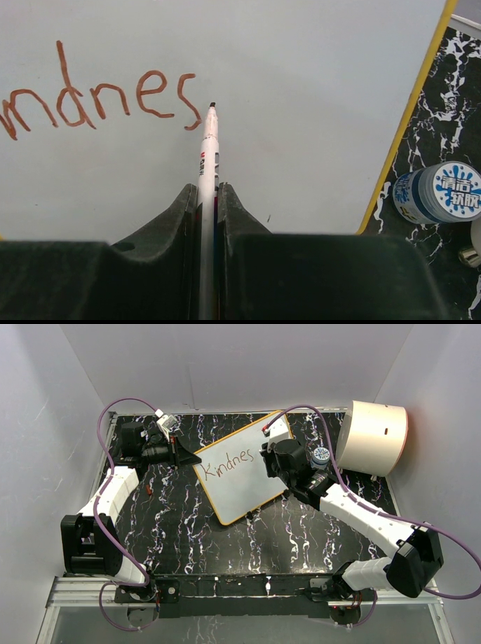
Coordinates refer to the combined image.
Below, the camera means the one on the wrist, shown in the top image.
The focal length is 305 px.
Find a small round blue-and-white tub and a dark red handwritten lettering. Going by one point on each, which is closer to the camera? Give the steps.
Small round blue-and-white tub: at (442, 192), depth: about 31.0 cm
Dark red handwritten lettering: at (60, 96), depth: about 19.4 cm
Compare the depths: 19.4 < 31.0
Closer to the camera: dark red handwritten lettering
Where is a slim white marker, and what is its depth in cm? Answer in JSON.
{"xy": [208, 152], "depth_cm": 15.8}
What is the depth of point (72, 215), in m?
0.260
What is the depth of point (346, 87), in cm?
21.0
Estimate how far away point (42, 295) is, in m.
0.029
